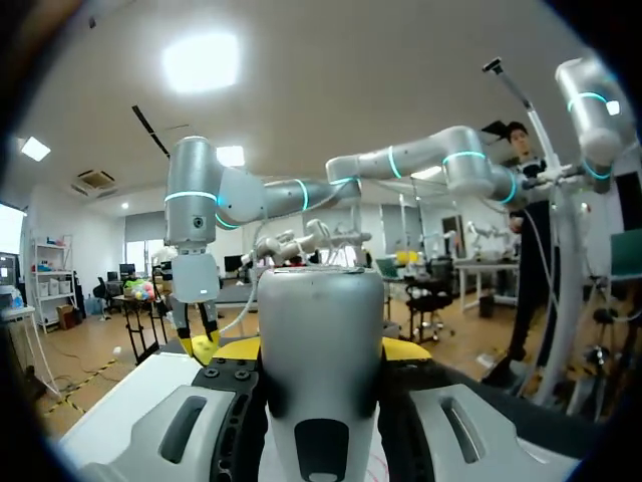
From the lens, the spot at pixel x=163, y=329 is about 1.9 m away.
The direct distance between the spot at pixel x=493, y=347 and the spot at pixel x=241, y=300 works out to 2.3 m.
Relative to the spot at pixel x=493, y=347, the spot at pixel x=321, y=150 is further back by 1.6 m.
